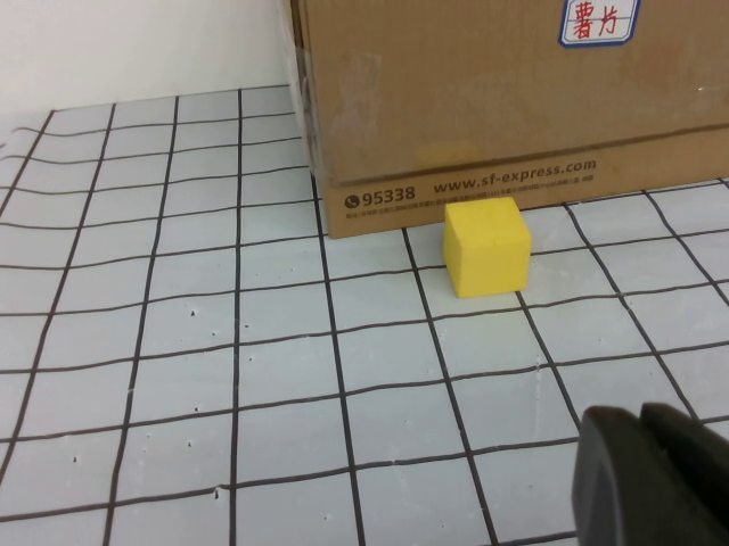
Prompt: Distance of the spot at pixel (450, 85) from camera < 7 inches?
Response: nope

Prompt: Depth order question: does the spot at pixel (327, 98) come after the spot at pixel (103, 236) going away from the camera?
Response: nope

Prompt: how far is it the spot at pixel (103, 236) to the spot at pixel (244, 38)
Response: 8.8 inches

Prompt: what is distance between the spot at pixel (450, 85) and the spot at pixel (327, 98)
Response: 2.5 inches

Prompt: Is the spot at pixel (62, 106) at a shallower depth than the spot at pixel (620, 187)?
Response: nope

